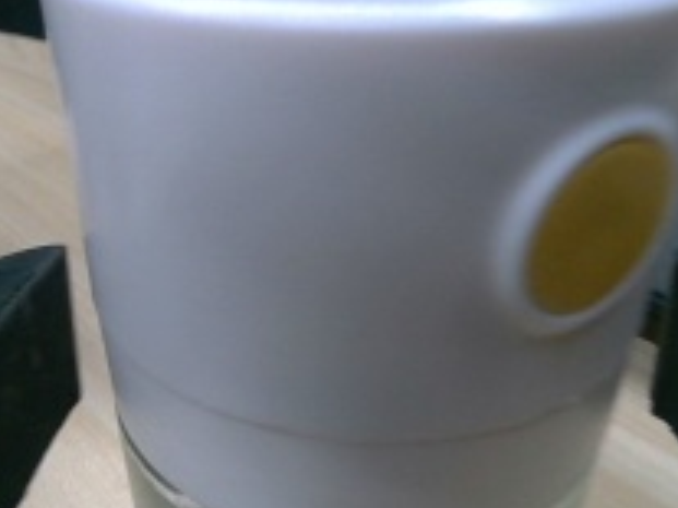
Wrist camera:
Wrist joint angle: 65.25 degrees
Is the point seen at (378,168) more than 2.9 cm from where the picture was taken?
yes
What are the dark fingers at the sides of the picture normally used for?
They are normally used to grasp and hold objects.
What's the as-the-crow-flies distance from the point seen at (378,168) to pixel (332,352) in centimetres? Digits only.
1.4
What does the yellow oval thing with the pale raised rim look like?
A button
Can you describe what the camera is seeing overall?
A smooth, pale, rounded object fills most of the view, with a yellow oval set in a raised rim on its right side. Behind it is a light wood-look surface, and dark gripper fingers show at the left and right edges. The picture is rather blurry.
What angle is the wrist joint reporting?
65.25 degrees
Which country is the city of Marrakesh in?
Marrakesh is in Morocco.
